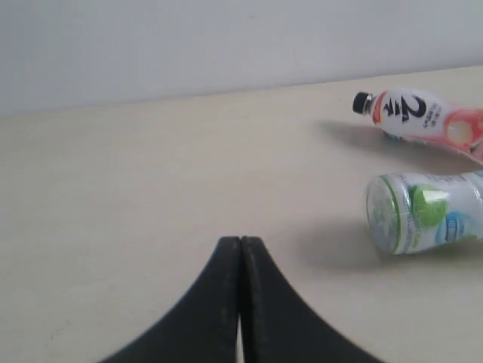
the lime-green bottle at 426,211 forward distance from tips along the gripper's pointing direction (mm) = 177
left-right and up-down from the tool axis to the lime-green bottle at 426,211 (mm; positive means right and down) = (153, 74)
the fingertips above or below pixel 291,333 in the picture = above
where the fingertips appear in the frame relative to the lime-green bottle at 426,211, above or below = below
